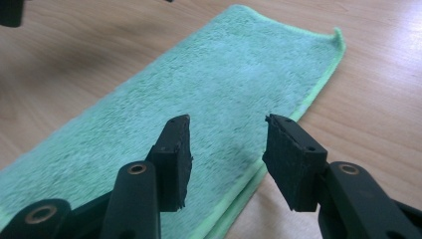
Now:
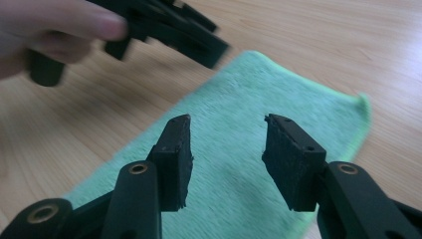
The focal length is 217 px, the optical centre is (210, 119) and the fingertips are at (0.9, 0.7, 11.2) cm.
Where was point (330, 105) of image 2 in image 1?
[309, 43]
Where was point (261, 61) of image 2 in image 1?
[246, 12]
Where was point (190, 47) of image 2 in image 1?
out of view
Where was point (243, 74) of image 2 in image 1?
[230, 23]
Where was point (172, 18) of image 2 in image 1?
out of view
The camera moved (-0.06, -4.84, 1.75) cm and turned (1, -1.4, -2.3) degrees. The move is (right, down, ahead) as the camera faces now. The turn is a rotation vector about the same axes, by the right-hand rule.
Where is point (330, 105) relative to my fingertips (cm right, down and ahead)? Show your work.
Same point in image 1: (309, 43)
Lens distortion: small
With the camera's turn undone = (309, 43) rotated by (-1, 1.4, 2.3) degrees = (318, 51)
Shift in y = 51 − 105 = -54 px
Pixels from centre = 51 − 119 = -68 px
Depth = (focal length × move down − pixels from centre × move ahead) ÷ shift = (217 × (-4.84) − (-68) × 1.75) ÷ (-54) = (-1050.28 − (-119)) ÷ (-54) = -931.28 ÷ (-54) = 17.2 cm
Right of the camera = (x − centre x) × depth ÷ focal length = (330 − 210) × 17.2 ÷ 217 = 9.5 cm
Down from the camera = (y − centre y) × depth ÷ focal length = (105 − 119) × 17.2 ÷ 217 = -1.1 cm
Offset = (right, down, depth) − fingertips = (9.5, -1.1, 17.2) − (0.9, 0.7, 11.2) = (8.6, -1.8, 6.0) cm
If I closed now, would that point be between the fingertips? no
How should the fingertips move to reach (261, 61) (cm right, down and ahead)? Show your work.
Same point in image 1: (246, 12)
Lens distortion: small
With the camera's turn undone = (246, 12) rotated by (-1, 1.4, 2.3) degrees = (255, 18)
Shift in y = 18 − 61 = -43 px
Pixels from centre = 18 − 119 = -101 px
Depth = (focal length × move down − pixels from centre × move ahead) ÷ shift = (217 × (-4.84) − (-101) × 1.75) ÷ (-43) = (-1050.28 − (-176.75)) ÷ (-43) = -873.53 ÷ (-43) = 20.3 cm
Right of the camera = (x − centre x) × depth ÷ focal length = (261 − 210) × 20.3 ÷ 217 = 4.8 cm
Down from the camera = (y − centre y) × depth ÷ focal length = (61 − 119) × 20.3 ÷ 217 = -5.4 cm
Offset = (right, down, depth) − fingertips = (4.8, -5.4, 20.3) − (0.9, 0.7, 11.2) = (3.9, -6.1, 9.1) cm
If I closed now, would that point be between the fingertips? no
